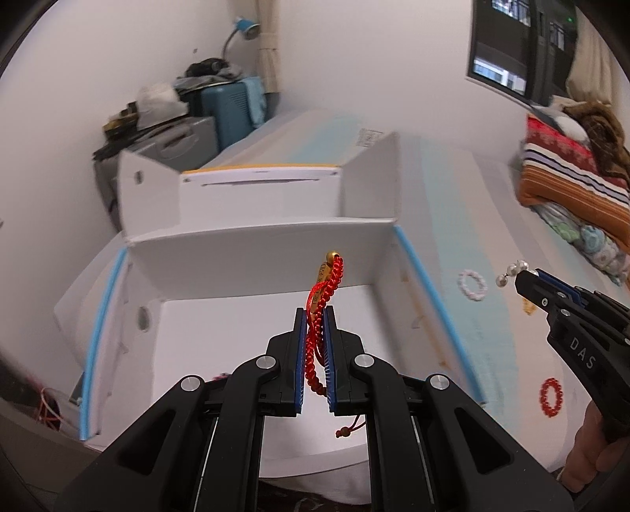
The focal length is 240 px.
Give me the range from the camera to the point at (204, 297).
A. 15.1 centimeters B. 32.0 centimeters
B
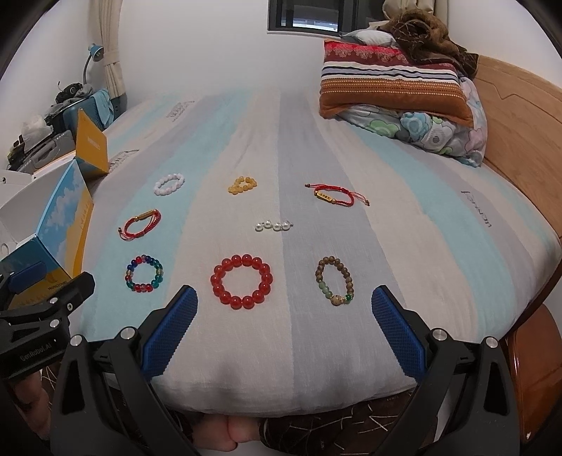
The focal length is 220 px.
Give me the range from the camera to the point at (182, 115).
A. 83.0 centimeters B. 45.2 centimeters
A
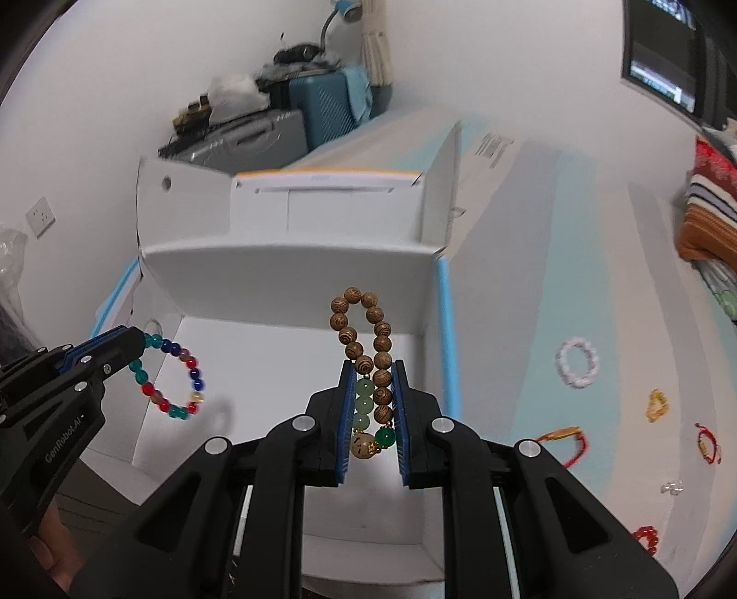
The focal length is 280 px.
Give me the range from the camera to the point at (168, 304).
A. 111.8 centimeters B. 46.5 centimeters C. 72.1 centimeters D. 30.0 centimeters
D
